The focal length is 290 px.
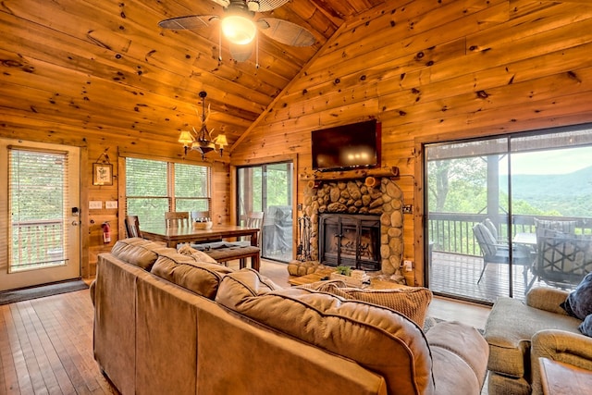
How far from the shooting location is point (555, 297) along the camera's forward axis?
201cm

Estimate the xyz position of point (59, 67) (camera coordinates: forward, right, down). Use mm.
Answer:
(3473, -2880, -1589)

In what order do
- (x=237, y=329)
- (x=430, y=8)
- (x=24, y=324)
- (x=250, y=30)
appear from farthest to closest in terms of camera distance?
1. (x=430, y=8)
2. (x=24, y=324)
3. (x=250, y=30)
4. (x=237, y=329)

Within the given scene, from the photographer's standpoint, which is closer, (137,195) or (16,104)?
(16,104)

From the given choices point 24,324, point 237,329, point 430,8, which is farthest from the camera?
point 430,8

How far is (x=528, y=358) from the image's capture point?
5.21 ft

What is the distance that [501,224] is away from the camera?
329 cm

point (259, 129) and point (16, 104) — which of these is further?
point (259, 129)

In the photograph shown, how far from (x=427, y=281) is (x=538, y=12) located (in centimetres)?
325

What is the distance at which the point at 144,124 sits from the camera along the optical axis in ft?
16.1

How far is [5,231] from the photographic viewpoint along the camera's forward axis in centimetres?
380

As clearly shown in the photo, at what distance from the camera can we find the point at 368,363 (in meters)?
0.71

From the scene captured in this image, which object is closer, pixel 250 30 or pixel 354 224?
pixel 250 30

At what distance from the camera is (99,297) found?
2.02m

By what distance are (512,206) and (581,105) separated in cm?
115

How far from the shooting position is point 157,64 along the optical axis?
3.93 metres

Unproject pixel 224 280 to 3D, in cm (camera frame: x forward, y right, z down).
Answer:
(116, -29, 34)

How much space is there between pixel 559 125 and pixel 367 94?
7.43 feet

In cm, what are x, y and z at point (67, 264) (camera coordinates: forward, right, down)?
(434, -348, 101)

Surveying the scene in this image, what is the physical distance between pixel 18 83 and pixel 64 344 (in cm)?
319

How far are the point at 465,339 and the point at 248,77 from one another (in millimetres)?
4640

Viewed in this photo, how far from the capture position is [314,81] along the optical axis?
4914 mm

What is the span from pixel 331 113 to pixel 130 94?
3088 mm
